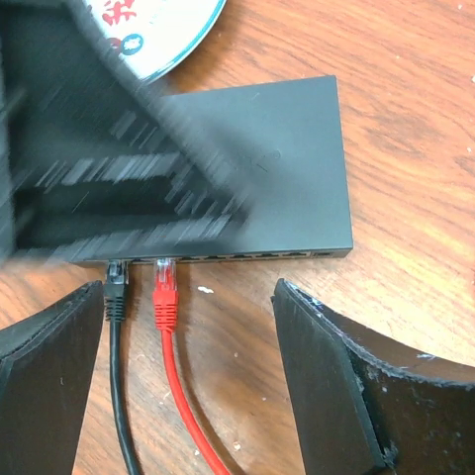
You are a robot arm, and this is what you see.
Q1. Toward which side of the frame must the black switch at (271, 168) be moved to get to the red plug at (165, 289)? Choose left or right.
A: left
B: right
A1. A

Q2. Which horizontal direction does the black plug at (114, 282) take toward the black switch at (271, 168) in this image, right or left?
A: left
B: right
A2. B

